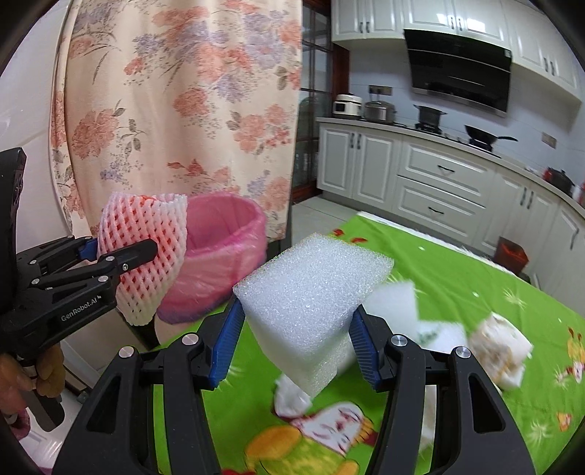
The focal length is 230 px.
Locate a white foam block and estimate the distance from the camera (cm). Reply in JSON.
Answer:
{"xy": [311, 296], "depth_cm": 10.1}

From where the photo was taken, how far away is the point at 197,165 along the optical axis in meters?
0.461

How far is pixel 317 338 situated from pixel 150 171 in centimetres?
50.0

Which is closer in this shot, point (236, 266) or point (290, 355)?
point (290, 355)

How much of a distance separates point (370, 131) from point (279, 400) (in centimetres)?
178.6

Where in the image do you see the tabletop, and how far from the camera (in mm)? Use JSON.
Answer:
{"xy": [456, 270], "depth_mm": 339}

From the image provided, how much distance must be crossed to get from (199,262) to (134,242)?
112mm

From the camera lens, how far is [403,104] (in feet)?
5.413

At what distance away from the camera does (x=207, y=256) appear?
0.260 meters

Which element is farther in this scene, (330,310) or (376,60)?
(376,60)

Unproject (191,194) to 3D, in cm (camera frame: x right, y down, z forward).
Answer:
(-24.8, -11.2, 49.7)

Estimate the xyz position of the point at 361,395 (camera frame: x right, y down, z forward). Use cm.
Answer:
(6.9, 15.8, 18.4)

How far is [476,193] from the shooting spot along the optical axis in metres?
1.145

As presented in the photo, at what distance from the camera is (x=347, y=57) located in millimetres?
1747

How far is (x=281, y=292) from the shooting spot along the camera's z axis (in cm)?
10.5

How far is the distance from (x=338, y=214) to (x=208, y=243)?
1.555 m

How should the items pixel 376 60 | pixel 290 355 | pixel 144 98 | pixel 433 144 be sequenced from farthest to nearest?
pixel 376 60 → pixel 433 144 → pixel 144 98 → pixel 290 355

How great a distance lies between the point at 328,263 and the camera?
11.5cm

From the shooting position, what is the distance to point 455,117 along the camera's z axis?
1.353 m
